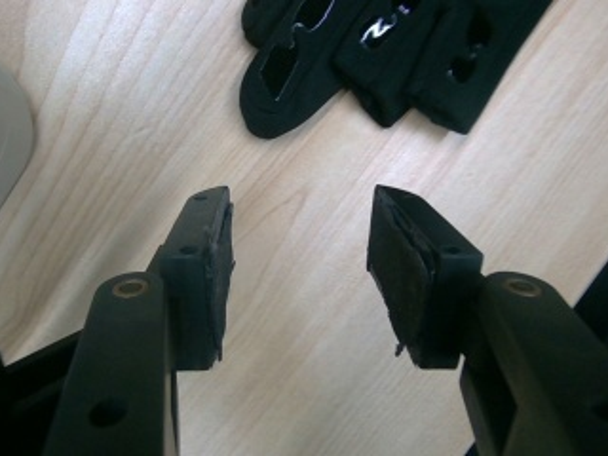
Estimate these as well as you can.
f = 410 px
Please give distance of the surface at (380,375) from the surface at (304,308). around 4.3 cm
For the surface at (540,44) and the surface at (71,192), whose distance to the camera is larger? the surface at (540,44)
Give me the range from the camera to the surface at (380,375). around 17.4 cm
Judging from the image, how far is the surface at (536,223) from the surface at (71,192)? around 19.1 cm
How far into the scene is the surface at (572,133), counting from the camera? around 18.5 cm
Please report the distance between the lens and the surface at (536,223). around 18.4 cm
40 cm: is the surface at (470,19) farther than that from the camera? no
